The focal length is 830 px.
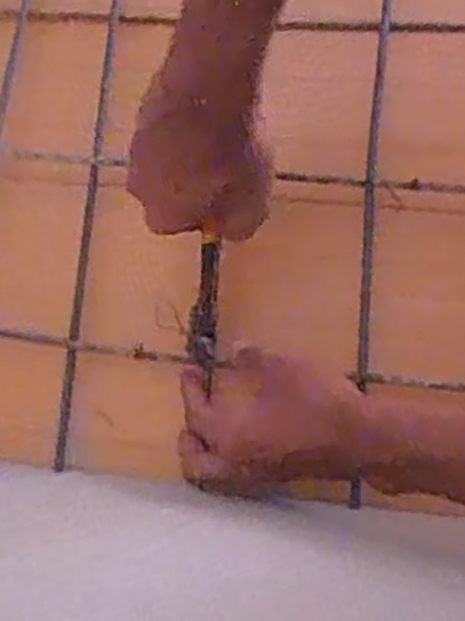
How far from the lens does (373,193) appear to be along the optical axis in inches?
24.24

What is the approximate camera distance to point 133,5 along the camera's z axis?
0.680 m

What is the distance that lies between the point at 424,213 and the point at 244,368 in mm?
180

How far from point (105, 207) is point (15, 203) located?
0.245 feet

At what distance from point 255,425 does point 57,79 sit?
0.321m

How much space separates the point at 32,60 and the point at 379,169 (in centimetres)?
29.2

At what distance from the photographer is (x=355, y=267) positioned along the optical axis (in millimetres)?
628

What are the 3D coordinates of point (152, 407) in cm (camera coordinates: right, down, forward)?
(-5.9, 7.2, 65.4)

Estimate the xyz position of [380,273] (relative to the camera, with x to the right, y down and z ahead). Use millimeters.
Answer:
(114, -28, 627)

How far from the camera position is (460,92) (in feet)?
2.049

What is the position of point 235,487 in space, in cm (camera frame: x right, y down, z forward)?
(0.3, 11.8, 58.7)

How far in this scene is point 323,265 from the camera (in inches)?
24.73

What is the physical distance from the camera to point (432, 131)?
0.629 meters

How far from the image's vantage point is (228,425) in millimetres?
569

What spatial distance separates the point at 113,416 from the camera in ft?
2.139

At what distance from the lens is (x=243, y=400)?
0.569 metres

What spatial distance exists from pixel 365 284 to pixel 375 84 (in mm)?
159

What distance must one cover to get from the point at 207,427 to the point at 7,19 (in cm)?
39.0
